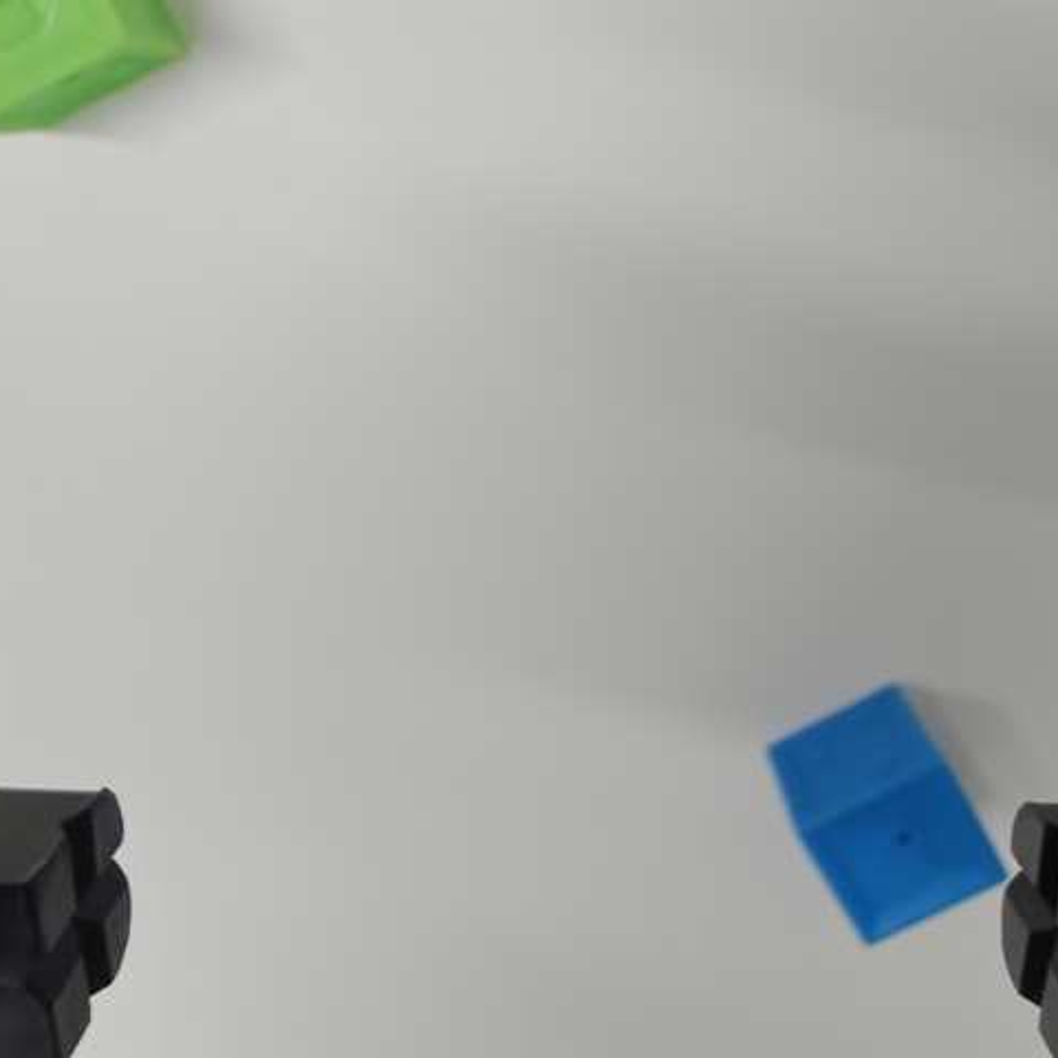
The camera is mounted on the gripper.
If image x increased to the left instead, would the x of the blue cube at (893,836) minus the x of the green cube at (3,65) be negative or positive? Negative
In a NumPy image array indexed as img[row, col] with row 0 at the top, is the row index of the blue cube at (893,836) smaller than that of the green cube at (3,65)? No
From the camera's spot, on which side of the green cube at (3,65) should I tell someone to look for the blue cube at (893,836), left or right? Right
